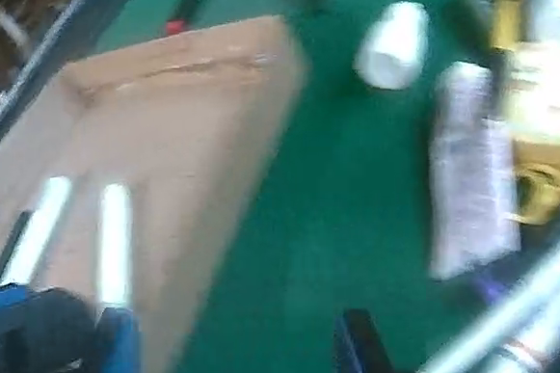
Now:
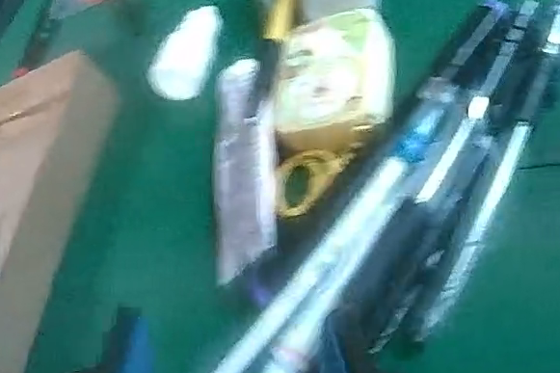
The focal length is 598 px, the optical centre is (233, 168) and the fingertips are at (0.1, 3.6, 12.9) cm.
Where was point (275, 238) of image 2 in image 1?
[516, 241]
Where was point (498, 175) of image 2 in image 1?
out of view
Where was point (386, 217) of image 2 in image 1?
out of view
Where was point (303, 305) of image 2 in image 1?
[541, 307]
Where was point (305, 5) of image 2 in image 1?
[533, 25]
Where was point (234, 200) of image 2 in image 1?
[460, 197]
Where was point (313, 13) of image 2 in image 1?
[542, 34]
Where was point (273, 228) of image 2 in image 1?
[512, 232]
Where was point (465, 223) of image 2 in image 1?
out of view
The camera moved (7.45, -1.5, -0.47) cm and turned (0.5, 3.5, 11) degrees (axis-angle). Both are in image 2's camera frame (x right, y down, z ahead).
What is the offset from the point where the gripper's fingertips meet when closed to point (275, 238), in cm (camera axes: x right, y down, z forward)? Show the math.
In image 1: (516, 241)
Lens distortion: too large to triangulate
Depth by eye ≈ 20.6 cm
Right of the camera = (x − centre x) × depth ÷ focal length = (275 − 233) × 20.6 ÷ 598 = 1.4 cm
Down from the camera = (y − centre y) × depth ÷ focal length = (238 − 168) × 20.6 ÷ 598 = 2.4 cm
From the fingertips = (right, down, depth) − fingertips = (1.4, 2.4, 20.6) − (0.1, 3.6, 12.9) = (1.3, -1.2, 7.7) cm
Between the fingers? no
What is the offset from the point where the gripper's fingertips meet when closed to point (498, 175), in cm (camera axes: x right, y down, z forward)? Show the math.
In image 1: out of view, so can't triangulate
Depth by eye ≈ 17.8 cm
Right of the camera ≈ 8.5 cm
Down from the camera ≈ 0.2 cm
From the fingertips = (right, down, depth) − fingertips = (8.5, 0.2, 17.8) − (0.1, 3.6, 12.9) = (8.4, -3.4, 4.9) cm
Between the fingers? no
